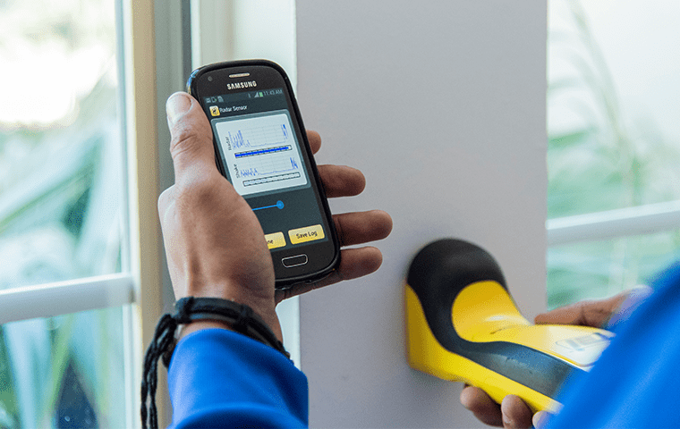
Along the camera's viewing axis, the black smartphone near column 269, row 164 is 48.1 centimeters out.
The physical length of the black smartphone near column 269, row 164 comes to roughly 12.7 centimeters.
